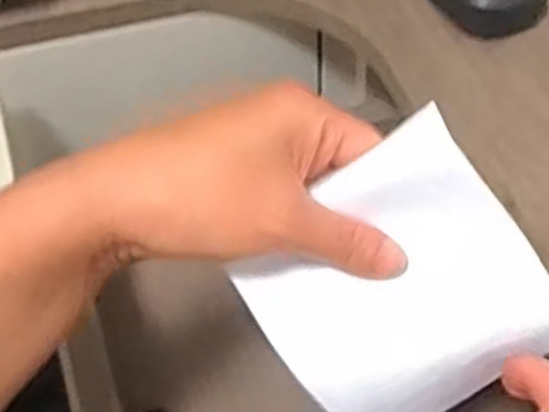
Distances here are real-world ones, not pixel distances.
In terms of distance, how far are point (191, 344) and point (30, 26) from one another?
0.714 ft

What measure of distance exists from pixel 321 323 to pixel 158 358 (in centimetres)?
22.3

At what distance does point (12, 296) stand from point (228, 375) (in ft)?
0.831

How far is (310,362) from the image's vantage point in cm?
33.6

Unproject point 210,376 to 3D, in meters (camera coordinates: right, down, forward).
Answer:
(-0.041, 0.110, 0.533)

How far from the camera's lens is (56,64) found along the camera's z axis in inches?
21.27

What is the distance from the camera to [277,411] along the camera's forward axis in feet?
1.709

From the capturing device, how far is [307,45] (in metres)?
0.602

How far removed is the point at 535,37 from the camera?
494mm

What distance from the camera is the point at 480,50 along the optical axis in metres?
0.494

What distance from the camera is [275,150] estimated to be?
0.991ft

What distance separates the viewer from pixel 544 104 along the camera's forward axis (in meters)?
0.455

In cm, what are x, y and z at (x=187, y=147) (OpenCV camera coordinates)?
(-2.9, -1.9, 29.5)

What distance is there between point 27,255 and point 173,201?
0.053 metres

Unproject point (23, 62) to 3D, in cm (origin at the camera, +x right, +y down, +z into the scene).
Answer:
(-14.9, -8.5, 53.3)

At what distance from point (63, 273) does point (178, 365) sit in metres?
0.241

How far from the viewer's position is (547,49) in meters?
0.486
